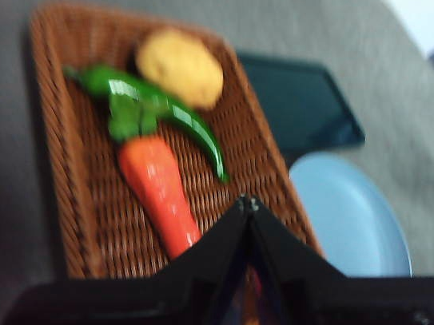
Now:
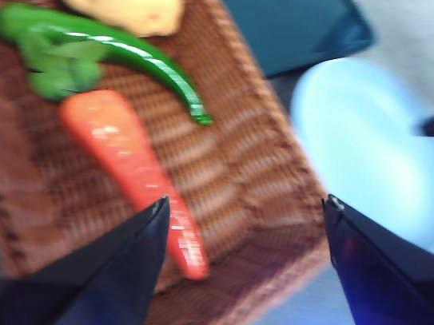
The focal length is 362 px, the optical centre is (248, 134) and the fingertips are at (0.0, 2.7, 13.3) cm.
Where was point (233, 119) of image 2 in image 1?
[250, 179]
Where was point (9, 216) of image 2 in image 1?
[82, 219]
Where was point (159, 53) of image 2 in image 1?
[201, 120]
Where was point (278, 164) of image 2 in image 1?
[285, 219]
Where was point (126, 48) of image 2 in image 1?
[178, 111]
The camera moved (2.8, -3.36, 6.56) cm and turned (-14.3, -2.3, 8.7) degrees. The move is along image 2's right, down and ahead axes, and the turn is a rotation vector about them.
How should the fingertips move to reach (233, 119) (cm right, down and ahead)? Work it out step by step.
Same point in image 1: (250, 179)
Lens distortion: small
Corrected for the turn = (250, 179) rotated by (14.3, 2.3, -8.7) degrees = (264, 87)
Parallax in y = 87 - 119 = -32 px
Pixels from centre = 87 - 134 = -47 px
Depth = (focal length * move down - pixels from centre * move ahead) / parallax = (362 * (-3.36) - (-47) * 6.56) / (-32) = (-1216.32 - (-308.32)) / (-32) = -908 / (-32) = 28.4 cm
Right of the camera = (x - centre x) * depth / focal length = (233 - 248) * 28.4 / 362 = -1.2 cm
Down from the camera = (y - centre y) * depth / focal length = (119 - 134) * 28.4 / 362 = -1.2 cm
Offset = (right, down, depth) - fingertips = (-1.2, -1.2, 28.4) - (0.0, 2.7, 13.3) = (-1.2, -3.9, 15.1) cm
Between the fingers? no
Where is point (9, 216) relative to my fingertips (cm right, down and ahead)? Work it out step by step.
Same point in image 1: (82, 219)
Lens distortion: small
Corrected for the turn = (82, 219) rotated by (14.3, 2.3, -8.7) degrees = (112, 149)
Parallax in x = 112 - 9 = 103 px
Pixels from centre = 112 - 248 = -136 px
Depth = (focal length * move right - pixels from centre * move ahead) / parallax = (362 * 2.8 - (-136) * 6.56) / 103 = (1013.6 - (-892.16)) / 103 = 1905.76 / 103 = 18.5 cm
Right of the camera = (x - centre x) * depth / focal length = (9 - 248) * 18.5 / 362 = -12.2 cm
Down from the camera = (y - centre y) * depth / focal length = (216 - 134) * 18.5 / 362 = 4.2 cm
Offset = (right, down, depth) - fingertips = (-12.2, 4.2, 18.5) - (0.0, 2.7, 13.3) = (-12.2, 1.5, 5.2) cm
Between the fingers? no
